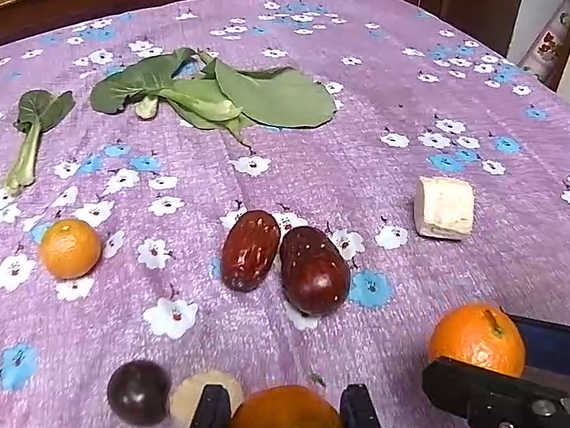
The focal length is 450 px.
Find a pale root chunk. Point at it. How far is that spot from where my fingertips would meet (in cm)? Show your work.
Where the fingertips would meet: pixel (285, 397), depth: about 13.1 cm
Pale root chunk: pixel (444, 207), depth: about 24.0 cm
Ahead = object depth - fingertip depth = 24.0 - 13.1 = 10.9 cm
Right of the fingertips: about 9.0 cm
Down from the fingertips: about -7.6 cm
Distance = sqrt(ahead^2 + right^2 + down^2) = sqrt(10.9^2 + 9.0^2 + (-7.6)^2) = 16.0 cm
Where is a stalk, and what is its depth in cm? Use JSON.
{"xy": [31, 134], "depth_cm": 30.7}
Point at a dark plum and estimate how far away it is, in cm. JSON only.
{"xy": [139, 392], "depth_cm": 16.9}
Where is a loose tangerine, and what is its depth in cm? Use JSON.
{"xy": [70, 246], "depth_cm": 21.3}
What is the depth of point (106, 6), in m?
0.979
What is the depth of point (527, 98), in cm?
40.6
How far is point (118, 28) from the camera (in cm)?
48.2
